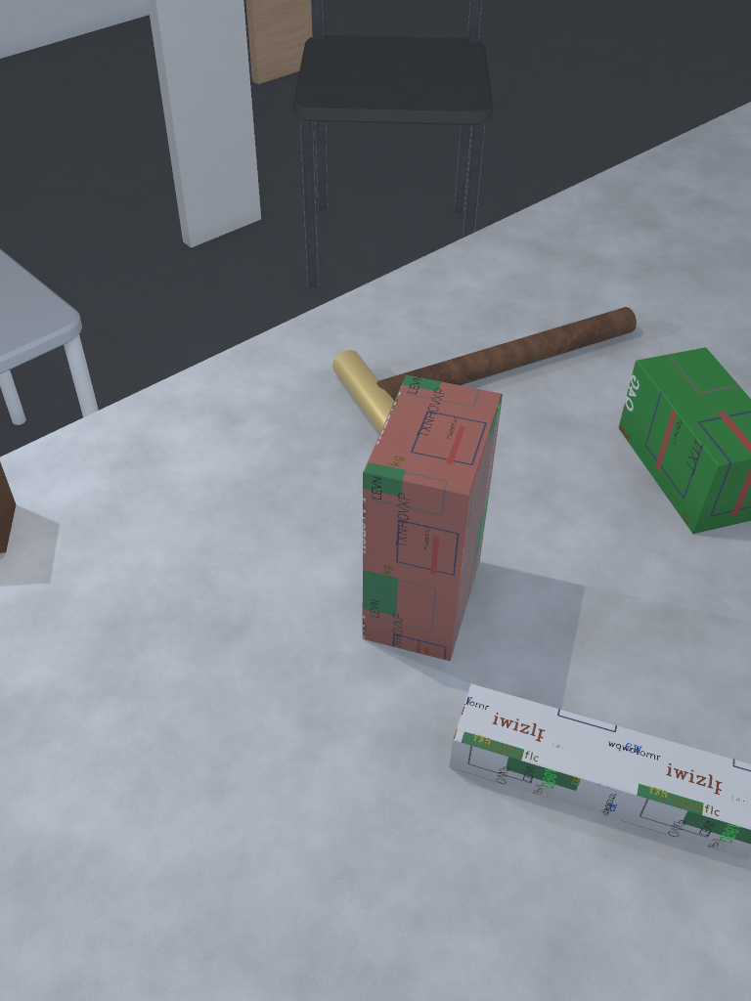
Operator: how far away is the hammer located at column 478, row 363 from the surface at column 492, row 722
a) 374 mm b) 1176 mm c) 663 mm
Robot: a) 374 mm
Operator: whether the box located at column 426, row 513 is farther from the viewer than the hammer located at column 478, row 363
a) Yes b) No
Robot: b) No
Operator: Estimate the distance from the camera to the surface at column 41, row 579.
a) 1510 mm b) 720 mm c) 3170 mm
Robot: b) 720 mm
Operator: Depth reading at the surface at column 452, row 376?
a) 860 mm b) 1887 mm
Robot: a) 860 mm
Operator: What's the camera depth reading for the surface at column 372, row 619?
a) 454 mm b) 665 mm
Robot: b) 665 mm
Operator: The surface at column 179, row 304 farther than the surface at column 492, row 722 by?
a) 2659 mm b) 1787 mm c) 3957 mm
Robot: b) 1787 mm
